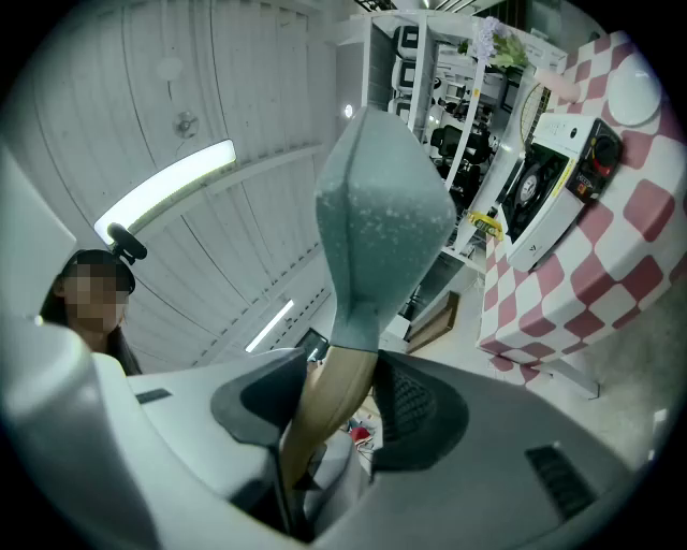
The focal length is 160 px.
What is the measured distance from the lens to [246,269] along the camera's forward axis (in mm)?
2064

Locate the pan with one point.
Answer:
(383, 214)

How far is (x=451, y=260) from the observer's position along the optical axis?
11.790ft

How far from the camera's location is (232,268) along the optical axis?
1.859 m

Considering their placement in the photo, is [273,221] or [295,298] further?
[295,298]

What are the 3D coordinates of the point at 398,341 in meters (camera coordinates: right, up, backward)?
(1.350, -1.642, -3.609)

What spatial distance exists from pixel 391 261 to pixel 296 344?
4416 mm

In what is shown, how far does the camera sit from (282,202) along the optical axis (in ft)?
6.799

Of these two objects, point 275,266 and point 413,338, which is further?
point 413,338

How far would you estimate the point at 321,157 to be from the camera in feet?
7.072

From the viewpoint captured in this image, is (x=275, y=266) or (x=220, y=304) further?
(x=275, y=266)

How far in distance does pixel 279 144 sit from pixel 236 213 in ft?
3.153

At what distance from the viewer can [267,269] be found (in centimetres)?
243.8

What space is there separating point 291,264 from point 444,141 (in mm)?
3138

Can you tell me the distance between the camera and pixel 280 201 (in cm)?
203.1

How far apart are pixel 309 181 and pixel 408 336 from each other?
3.763 meters

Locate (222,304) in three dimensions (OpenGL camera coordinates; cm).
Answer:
(-164.8, -44.5, -193.8)

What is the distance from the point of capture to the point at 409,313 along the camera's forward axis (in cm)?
413.1
